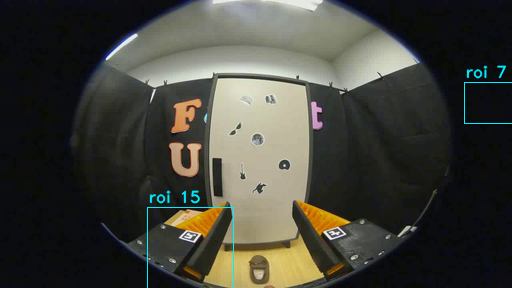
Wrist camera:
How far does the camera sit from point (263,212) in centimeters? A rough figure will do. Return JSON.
{"value_cm": 40}
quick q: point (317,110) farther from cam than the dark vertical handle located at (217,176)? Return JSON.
{"value": true}
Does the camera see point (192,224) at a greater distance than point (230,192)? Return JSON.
{"value": false}
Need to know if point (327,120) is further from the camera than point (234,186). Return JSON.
{"value": true}
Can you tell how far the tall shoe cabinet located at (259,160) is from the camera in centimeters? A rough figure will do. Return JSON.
{"value_cm": 42}
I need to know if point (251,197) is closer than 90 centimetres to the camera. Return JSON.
{"value": true}
